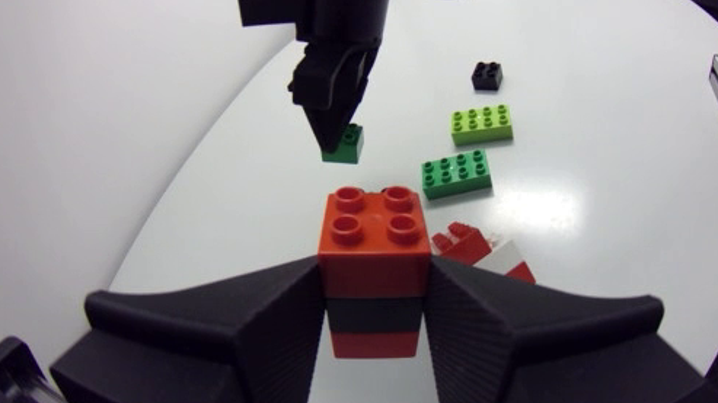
> How far off is the spot at (305,229) from whoever took this picture? Reply in plain English.
14.3 in.
> How far apart are the spot at (513,82) and the green brick seen at (344,147) in real space, point to point? Reply in plain English.
Looks like 9.2 in.
> Report the depth value at the red brick seen at (375,239). Reply in plain English.
About 3.9 in.
> What's the z-distance of the green brick seen at (344,147) from the camera? Reply in plain English.
Estimated at 10.5 in.
> distance from camera to the spot at (251,72)? Reply in plain English.
Around 29.1 in.
